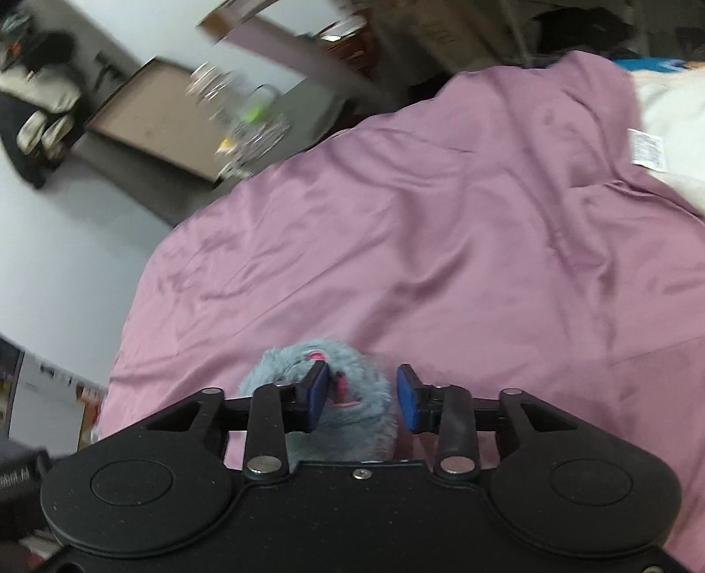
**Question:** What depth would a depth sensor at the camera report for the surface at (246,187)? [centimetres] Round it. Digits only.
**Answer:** 41

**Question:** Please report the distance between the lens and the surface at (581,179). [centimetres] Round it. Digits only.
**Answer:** 15

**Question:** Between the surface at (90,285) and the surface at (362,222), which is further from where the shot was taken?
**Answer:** surface at (90,285)

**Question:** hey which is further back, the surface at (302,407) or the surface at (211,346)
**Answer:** surface at (211,346)

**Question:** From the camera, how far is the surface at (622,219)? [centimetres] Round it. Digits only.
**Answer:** 14

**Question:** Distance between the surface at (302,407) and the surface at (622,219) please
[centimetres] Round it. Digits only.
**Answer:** 18

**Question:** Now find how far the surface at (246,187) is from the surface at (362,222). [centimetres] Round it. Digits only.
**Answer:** 24

